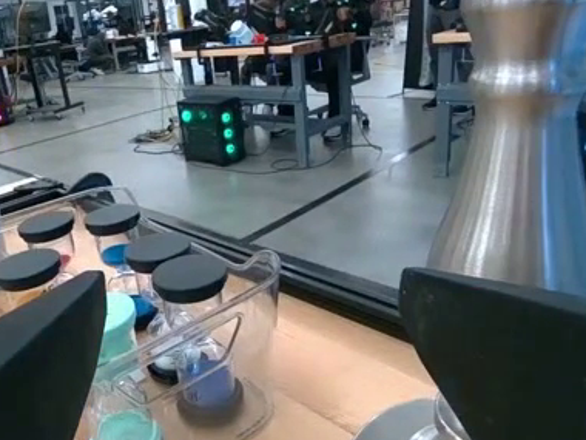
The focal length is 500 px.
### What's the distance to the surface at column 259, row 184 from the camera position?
approx. 10.8 ft

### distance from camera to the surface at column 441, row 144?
approx. 10.5 ft

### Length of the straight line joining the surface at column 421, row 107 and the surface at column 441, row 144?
approx. 5.9 ft

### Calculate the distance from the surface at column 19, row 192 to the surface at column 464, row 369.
approx. 2.6 ft

